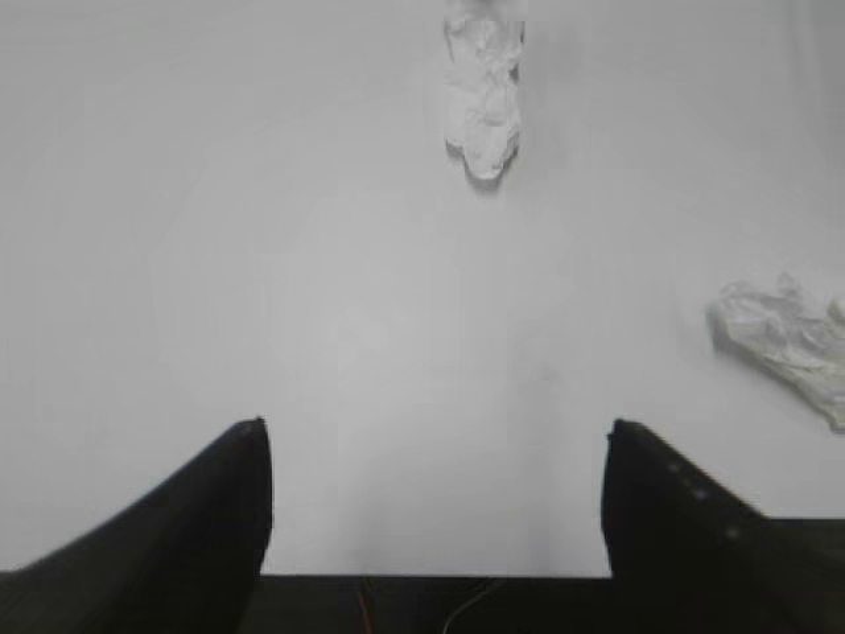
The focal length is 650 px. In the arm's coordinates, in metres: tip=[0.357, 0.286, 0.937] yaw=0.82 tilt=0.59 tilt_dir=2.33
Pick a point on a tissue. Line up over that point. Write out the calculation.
Tissue: pixel (485, 29)
Spot straight below the gripper: (413, 452)
Offset right in the image ≈ 0.033 m
Offset up in the image ≈ 0.207 m
Image right, in the arm's axes = (cos(yaw), sin(yaw)) = (cos(0.82), sin(0.82)) = (0.682, 0.731)
Image up, in the arm's axes = (-sin(yaw), cos(yaw)) = (-0.731, 0.682)
Move = offset right * image right + offset up * image up = 0.033 * (0.682, 0.731) + 0.207 * (-0.731, 0.682) = (-0.129, 0.165) m
New position = tip + move = (0.357, 0.286) + (-0.129, 0.165) = (0.228, 0.451) m
Distance to move = sqrt((-0.129)^2 + 0.165^2) = 0.209 m
Lined up before moving (within 0.02 m)? 0.209 >= 0.02, so no
